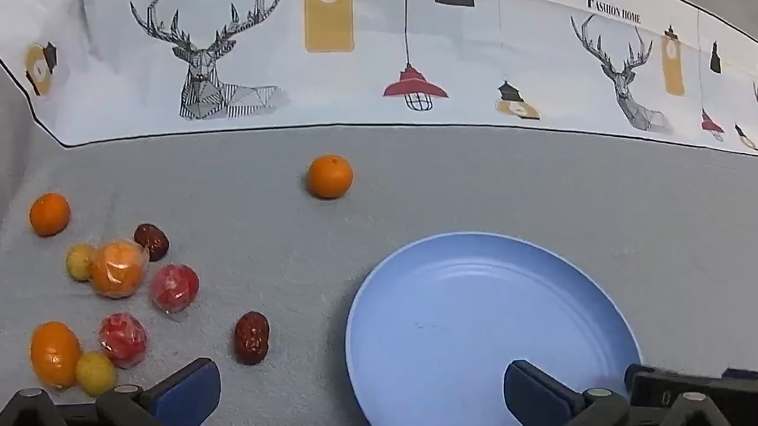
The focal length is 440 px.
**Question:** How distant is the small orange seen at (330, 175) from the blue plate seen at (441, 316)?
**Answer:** about 153 mm

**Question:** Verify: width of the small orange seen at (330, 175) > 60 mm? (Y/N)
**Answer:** N

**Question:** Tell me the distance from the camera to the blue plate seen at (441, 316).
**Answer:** about 291 mm

